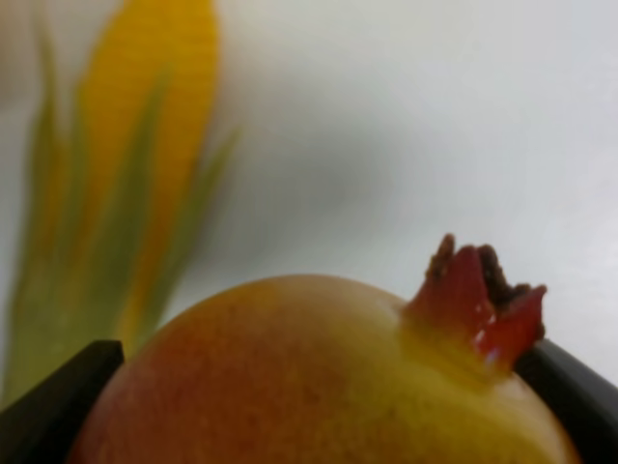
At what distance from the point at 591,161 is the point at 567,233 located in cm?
2.4

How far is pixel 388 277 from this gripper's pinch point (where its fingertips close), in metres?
0.09

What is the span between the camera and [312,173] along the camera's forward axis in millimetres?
197

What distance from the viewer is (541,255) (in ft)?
0.64

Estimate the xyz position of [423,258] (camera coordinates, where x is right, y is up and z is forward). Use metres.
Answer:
(0.038, -0.009, 0.200)

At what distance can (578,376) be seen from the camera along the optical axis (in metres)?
0.10

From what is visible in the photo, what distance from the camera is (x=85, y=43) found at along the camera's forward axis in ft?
0.63

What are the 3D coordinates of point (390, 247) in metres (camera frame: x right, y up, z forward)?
(0.027, -0.005, 0.201)

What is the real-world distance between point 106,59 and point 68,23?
1.8 cm

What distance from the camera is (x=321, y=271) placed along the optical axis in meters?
0.20

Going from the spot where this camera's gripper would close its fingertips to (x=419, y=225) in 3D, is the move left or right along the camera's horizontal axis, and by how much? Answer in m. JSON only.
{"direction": "right", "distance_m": 0.034}

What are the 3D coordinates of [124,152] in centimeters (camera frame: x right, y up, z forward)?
(-6.2, 2.7, 19.5)

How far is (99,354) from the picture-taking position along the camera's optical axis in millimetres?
107

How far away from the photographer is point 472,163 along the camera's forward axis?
19.0 cm

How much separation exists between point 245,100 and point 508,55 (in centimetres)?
8.3

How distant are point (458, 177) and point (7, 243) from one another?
157 millimetres

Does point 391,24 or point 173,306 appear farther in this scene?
point 173,306

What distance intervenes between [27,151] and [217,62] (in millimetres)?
72

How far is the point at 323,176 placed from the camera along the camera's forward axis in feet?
0.65

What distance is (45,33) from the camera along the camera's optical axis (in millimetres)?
193

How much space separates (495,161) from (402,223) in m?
0.04

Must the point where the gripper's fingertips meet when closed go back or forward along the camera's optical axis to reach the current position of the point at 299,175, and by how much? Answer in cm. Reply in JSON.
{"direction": "forward", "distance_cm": 7.7}

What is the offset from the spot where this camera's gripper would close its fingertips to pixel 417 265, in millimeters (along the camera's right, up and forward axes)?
(34, 19, 81)
